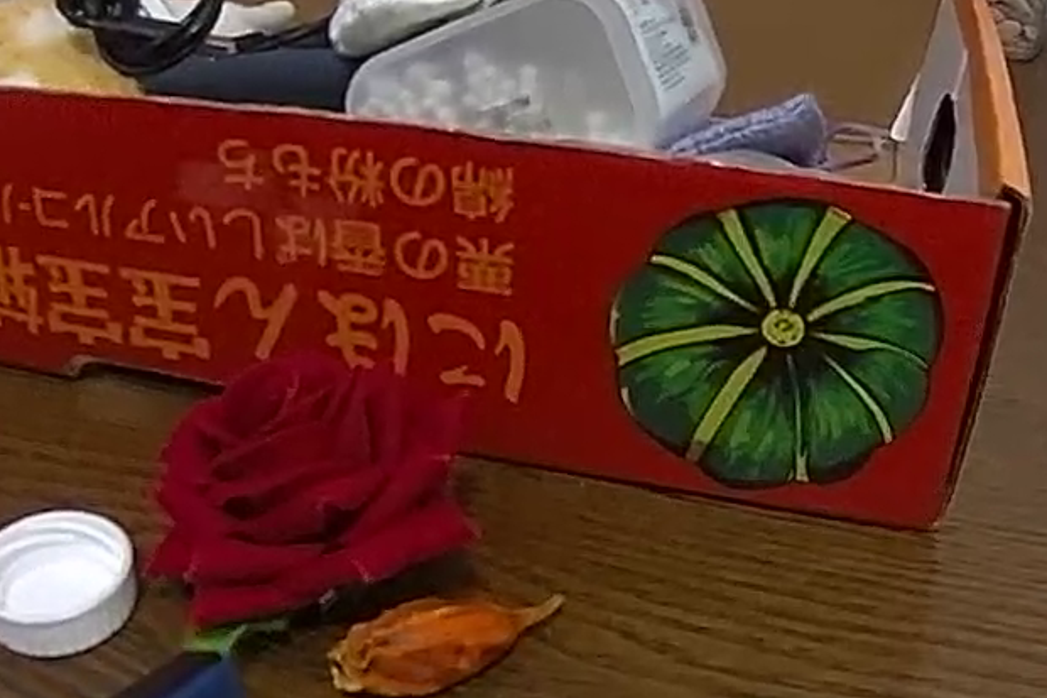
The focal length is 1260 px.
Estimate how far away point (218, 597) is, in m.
0.191
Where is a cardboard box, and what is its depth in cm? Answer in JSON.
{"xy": [640, 318], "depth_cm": 22.7}
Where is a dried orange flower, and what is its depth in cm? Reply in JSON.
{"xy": [424, 646], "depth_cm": 19.2}
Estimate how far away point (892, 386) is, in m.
0.225
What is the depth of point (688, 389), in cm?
23.3
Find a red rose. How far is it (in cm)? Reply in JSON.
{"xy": [303, 479], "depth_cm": 19.9}
